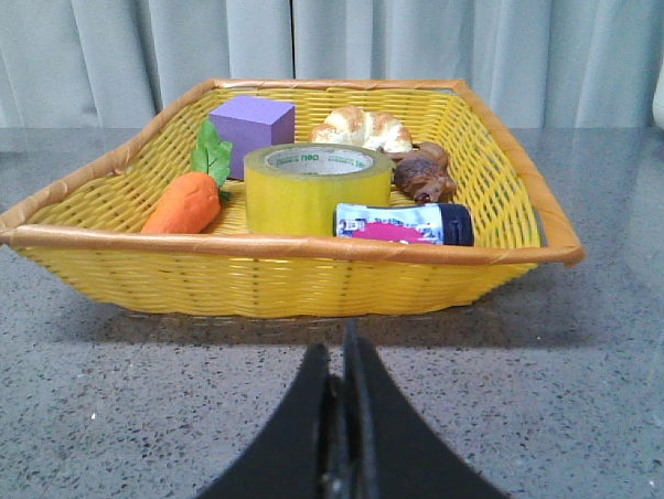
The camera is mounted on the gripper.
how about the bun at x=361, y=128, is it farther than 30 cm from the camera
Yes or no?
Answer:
Yes.
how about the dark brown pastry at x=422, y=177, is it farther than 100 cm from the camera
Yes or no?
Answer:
No.
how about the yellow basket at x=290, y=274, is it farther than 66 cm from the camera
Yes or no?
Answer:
No.
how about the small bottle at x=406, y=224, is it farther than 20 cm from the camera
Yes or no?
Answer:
Yes.
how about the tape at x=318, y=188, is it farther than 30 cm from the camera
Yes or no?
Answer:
Yes.
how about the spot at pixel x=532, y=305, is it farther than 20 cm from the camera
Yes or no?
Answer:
Yes.
